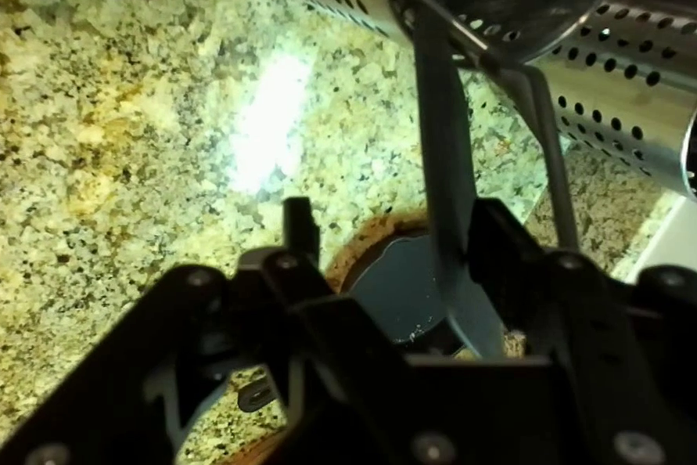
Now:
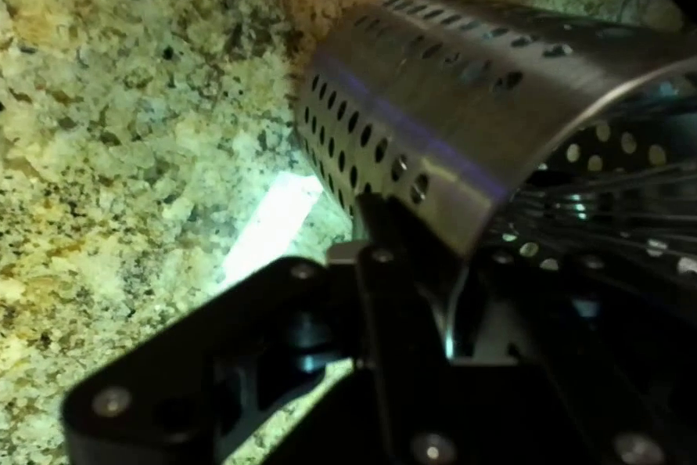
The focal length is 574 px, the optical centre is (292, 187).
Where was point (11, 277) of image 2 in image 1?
[92, 123]
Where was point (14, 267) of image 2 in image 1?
[93, 114]
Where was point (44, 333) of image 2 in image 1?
[125, 168]
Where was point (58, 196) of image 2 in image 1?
[116, 48]
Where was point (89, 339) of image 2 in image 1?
[159, 168]
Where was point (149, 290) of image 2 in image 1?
[199, 120]
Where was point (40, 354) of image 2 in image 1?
[124, 186]
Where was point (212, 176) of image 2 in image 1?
[231, 13]
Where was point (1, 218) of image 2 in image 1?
[77, 74]
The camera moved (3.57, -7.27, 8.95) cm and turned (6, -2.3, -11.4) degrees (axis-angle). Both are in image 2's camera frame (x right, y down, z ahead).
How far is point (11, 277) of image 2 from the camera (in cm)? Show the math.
In image 1: (92, 123)
Lens distortion: small
With the camera's turn undone = (92, 123) rotated by (-6, 2.3, 11.4) degrees = (129, 148)
Disparity in y = 148 - 277 = -129 px
Pixels from centre = 148 - 187 = -39 px
Depth = (focal length × move down - pixels from centre × move ahead) / disparity = (574 × (-7.27) - (-39) × 8.95) / (-129) = (-4172.98 - (-349.05)) / (-129) = -3823.93 / (-129) = 29.6 cm
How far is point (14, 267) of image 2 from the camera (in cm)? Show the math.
In image 1: (93, 114)
Lens distortion: small
With the camera's turn undone = (93, 114) rotated by (-6, 2.3, 11.4) degrees = (132, 140)
Disparity in y = 140 - 267 = -127 px
Pixels from centre = 140 - 187 = -47 px
Depth = (focal length × move down - pixels from centre × move ahead) / disparity = (574 × (-7.27) - (-47) × 8.95) / (-127) = (-4172.98 - (-420.65)) / (-127) = -3752.33 / (-127) = 29.5 cm
